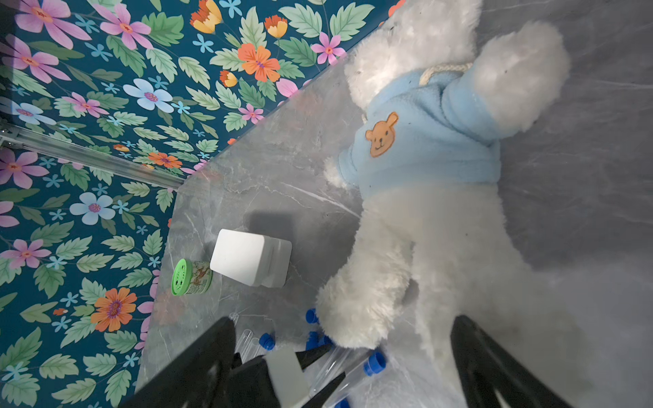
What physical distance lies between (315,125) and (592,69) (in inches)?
13.16

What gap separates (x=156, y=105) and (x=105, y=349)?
0.615 metres

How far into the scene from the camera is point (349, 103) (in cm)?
36.9

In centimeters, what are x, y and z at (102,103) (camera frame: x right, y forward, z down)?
(-52.8, 51.6, -20.1)

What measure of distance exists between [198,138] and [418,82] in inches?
24.98

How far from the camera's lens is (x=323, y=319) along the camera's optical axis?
0.190 m

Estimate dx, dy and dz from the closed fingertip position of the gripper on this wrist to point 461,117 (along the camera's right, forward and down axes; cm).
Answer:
(7.5, 4.4, -9.7)

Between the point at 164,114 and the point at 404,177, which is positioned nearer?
the point at 404,177

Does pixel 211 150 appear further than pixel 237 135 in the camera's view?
Yes

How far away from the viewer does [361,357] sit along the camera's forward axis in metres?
0.246

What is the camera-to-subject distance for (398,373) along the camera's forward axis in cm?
22.0

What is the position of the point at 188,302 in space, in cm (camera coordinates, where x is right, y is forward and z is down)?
(-34.5, 53.0, 22.4)

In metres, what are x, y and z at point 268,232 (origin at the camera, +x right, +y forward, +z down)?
(-0.122, 0.409, 0.055)

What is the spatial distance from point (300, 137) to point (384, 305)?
33.1 centimetres

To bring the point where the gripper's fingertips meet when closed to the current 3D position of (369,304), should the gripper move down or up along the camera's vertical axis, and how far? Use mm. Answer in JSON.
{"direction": "down", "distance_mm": 23}

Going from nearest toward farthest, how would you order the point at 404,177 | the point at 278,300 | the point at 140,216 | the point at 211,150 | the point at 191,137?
the point at 404,177
the point at 278,300
the point at 191,137
the point at 211,150
the point at 140,216

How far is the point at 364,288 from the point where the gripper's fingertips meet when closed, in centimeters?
8.1

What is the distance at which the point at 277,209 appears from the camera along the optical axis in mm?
410

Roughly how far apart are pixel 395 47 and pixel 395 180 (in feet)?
0.349

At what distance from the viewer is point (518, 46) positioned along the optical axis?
0.108 meters

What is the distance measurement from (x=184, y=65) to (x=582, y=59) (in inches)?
22.76

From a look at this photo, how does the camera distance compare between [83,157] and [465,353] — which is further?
[83,157]

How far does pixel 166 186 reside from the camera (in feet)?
2.629

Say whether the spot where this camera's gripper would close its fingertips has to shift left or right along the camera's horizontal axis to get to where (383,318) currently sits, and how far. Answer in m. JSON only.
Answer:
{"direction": "right", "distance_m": 0.035}

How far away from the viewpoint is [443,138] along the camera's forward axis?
14.8 centimetres

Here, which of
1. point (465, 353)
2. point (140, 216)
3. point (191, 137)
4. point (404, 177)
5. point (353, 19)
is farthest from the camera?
point (140, 216)

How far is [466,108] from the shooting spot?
135 mm
